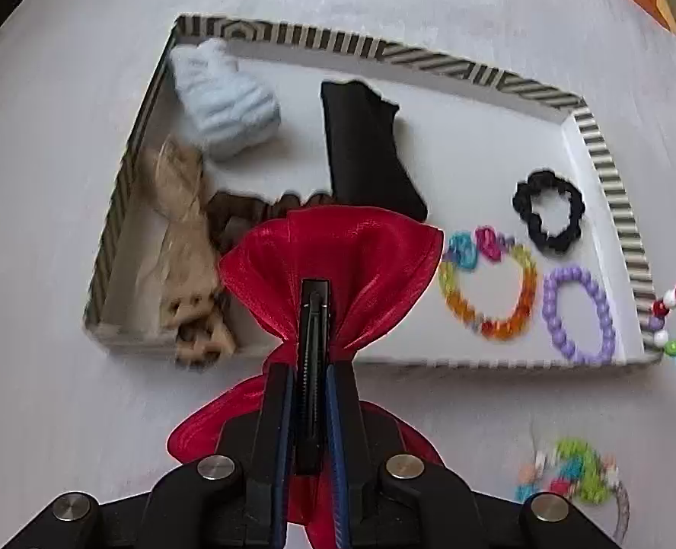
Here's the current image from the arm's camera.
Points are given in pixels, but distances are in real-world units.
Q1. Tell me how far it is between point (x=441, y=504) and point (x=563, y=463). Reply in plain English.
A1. It's about 217 millimeters.

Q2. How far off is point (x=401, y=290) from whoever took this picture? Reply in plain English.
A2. About 137 millimeters.

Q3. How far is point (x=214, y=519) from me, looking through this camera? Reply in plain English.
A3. 70 millimeters.

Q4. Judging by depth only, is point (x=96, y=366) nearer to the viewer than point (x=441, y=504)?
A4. no

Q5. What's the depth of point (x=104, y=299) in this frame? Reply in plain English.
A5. Maybe 201 millimeters.

